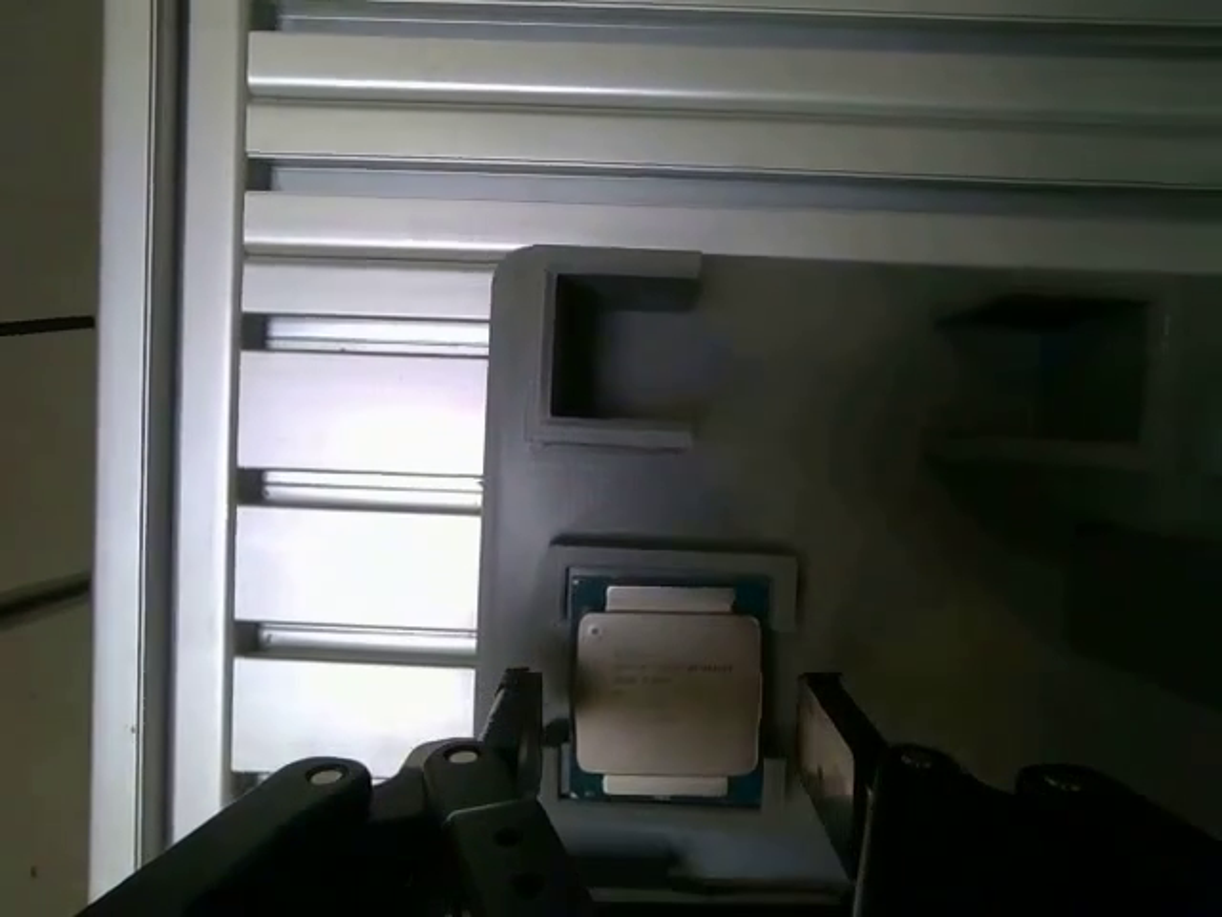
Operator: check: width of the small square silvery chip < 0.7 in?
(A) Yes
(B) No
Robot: B
